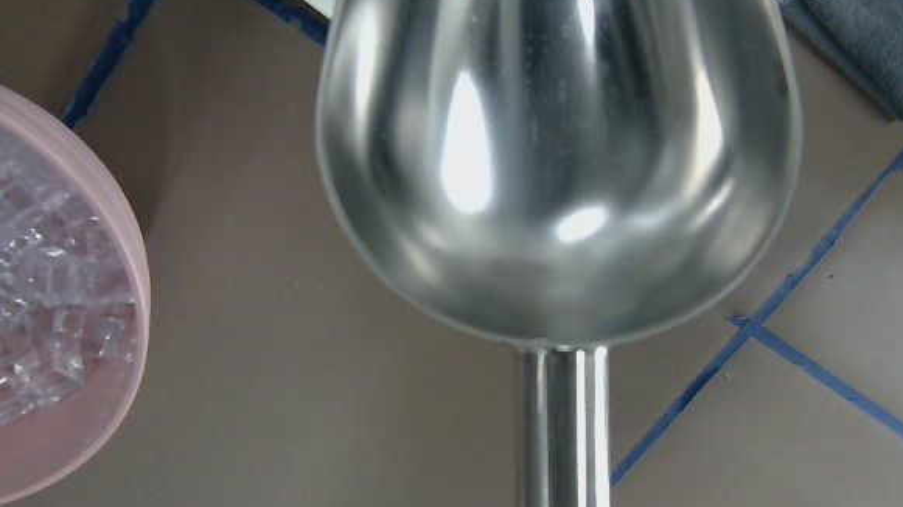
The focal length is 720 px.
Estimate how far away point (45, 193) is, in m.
0.30
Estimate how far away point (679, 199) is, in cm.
12.4
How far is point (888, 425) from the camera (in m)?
0.53
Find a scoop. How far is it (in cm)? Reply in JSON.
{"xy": [561, 126], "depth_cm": 11.7}
